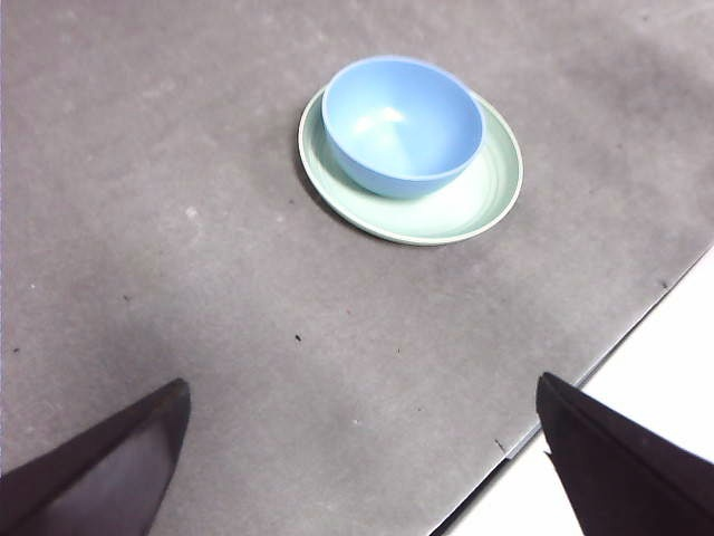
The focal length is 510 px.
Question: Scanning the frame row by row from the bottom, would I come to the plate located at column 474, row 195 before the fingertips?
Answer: Nope.

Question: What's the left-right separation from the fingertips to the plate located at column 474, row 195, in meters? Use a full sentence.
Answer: Lining my fingers up with the plate located at column 474, row 195 takes a sideways move of 0.10 meters to the right.

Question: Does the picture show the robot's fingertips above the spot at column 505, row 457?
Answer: Yep.

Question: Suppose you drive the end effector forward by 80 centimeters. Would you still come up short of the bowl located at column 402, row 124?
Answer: nope

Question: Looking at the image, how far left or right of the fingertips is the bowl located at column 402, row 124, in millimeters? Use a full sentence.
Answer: The side-to-side move that centers the gripper on the bowl located at column 402, row 124 is 33 millimeters to the right.

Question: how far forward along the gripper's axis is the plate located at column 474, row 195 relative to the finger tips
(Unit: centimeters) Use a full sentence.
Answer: The remaining forward travel before the fingers are even with the plate located at column 474, row 195 is 35 centimeters.

